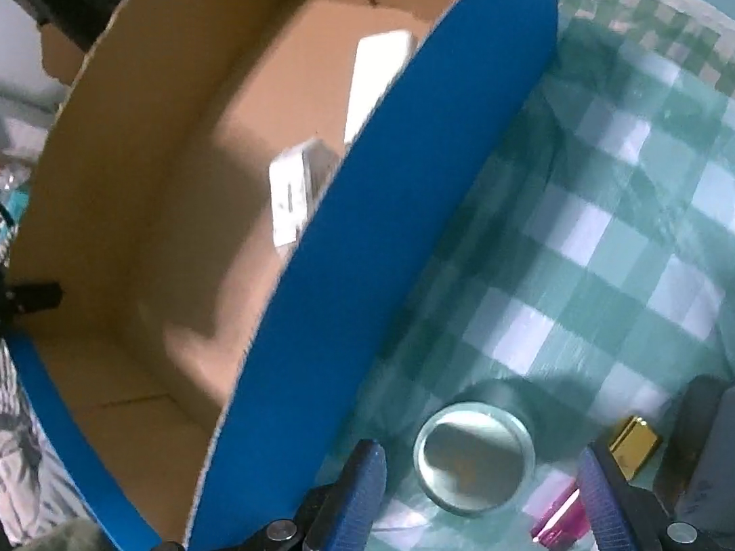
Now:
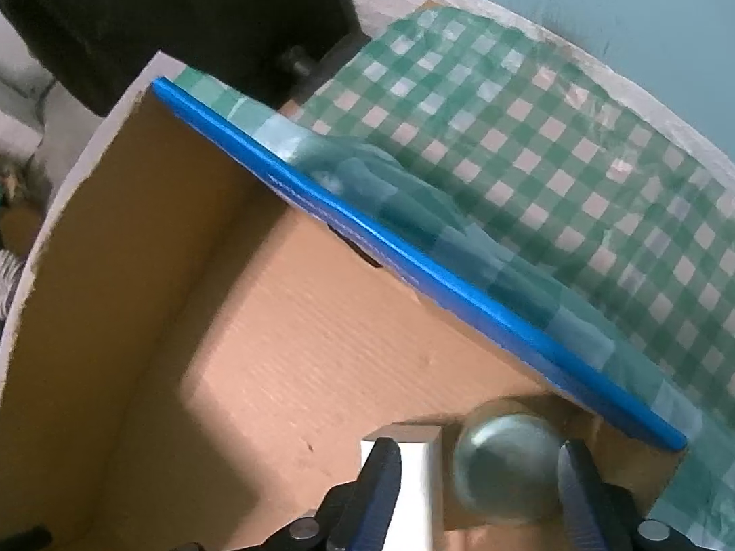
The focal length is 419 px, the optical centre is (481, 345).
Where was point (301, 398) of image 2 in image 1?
[315, 97]
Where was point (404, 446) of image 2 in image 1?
[386, 37]
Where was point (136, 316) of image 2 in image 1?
[184, 78]
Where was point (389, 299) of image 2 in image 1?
[388, 20]
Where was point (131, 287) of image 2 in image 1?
[185, 49]
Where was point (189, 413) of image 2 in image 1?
[218, 150]
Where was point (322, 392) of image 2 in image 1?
[332, 88]
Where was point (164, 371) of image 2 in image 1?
[201, 131]
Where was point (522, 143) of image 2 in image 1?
hidden
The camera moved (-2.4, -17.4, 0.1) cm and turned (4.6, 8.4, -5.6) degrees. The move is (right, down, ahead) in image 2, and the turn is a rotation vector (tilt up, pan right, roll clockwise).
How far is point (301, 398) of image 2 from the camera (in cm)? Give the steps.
In image 1: (315, 97)
Lens distortion: too large to triangulate
Depth by eye ≈ 20.5 cm
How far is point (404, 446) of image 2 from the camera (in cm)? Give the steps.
In image 1: (386, 37)
Lens distortion: too large to triangulate
Depth by eye ≈ 15.5 cm
